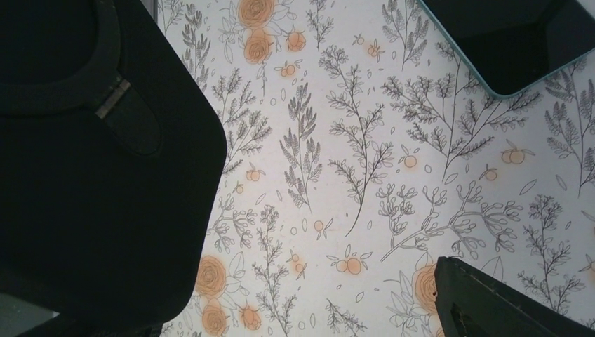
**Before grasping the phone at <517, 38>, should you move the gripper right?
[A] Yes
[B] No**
[A]

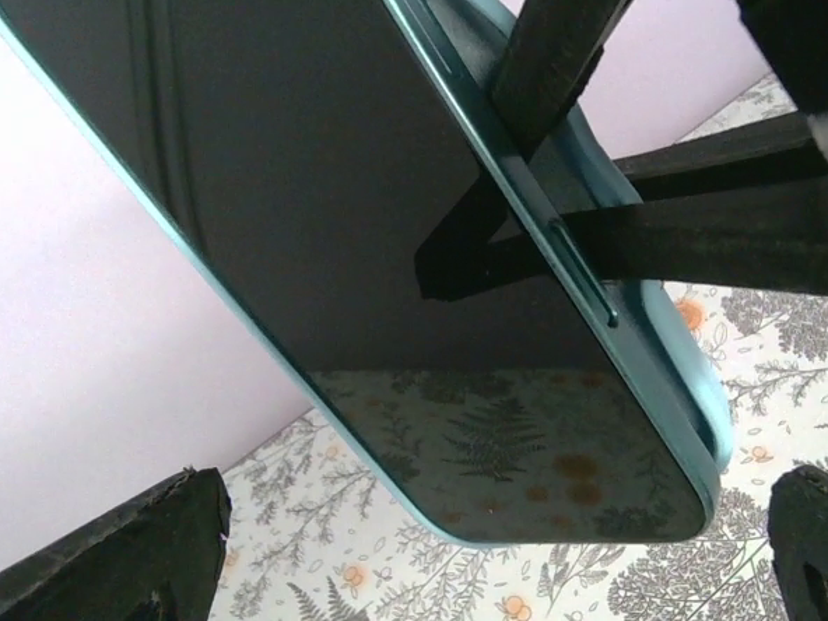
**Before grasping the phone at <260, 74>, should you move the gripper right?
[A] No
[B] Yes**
[A]

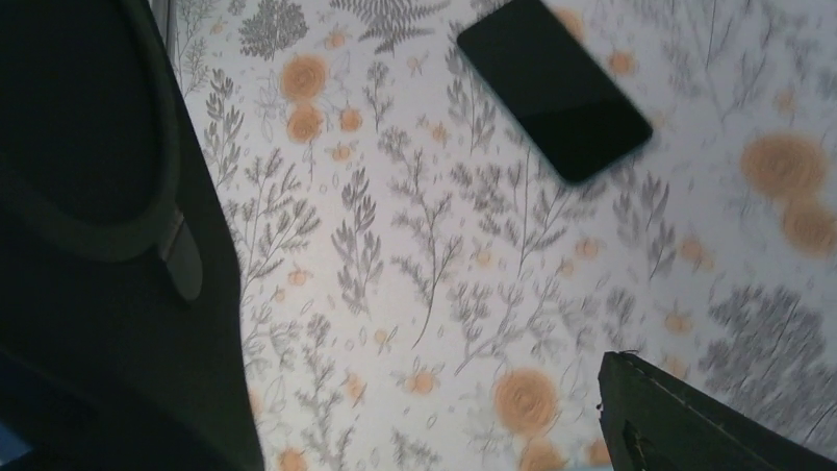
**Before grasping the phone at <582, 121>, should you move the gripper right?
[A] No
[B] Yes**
[B]

